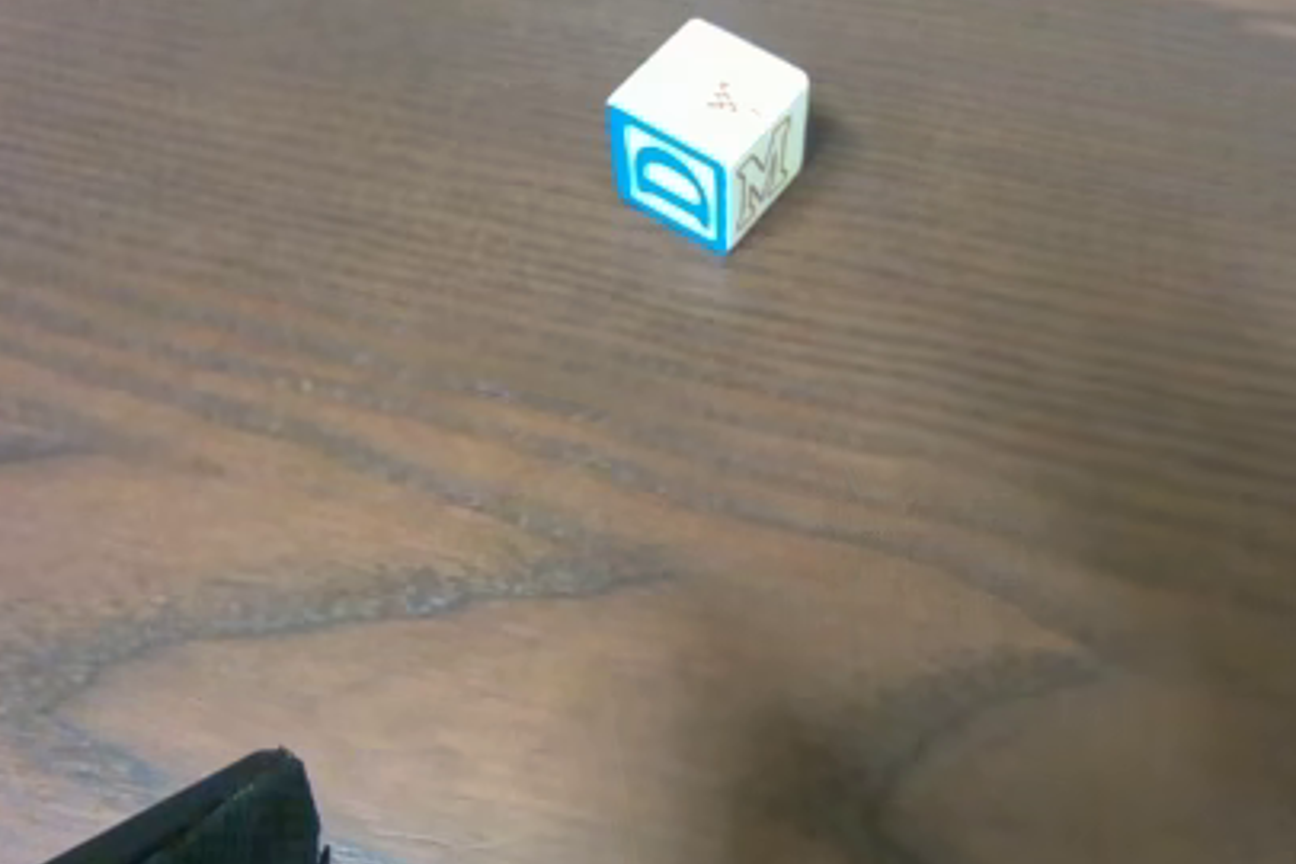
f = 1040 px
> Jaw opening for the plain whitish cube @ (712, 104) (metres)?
About 0.041 m
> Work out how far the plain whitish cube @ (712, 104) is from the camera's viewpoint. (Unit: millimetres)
About 207 mm
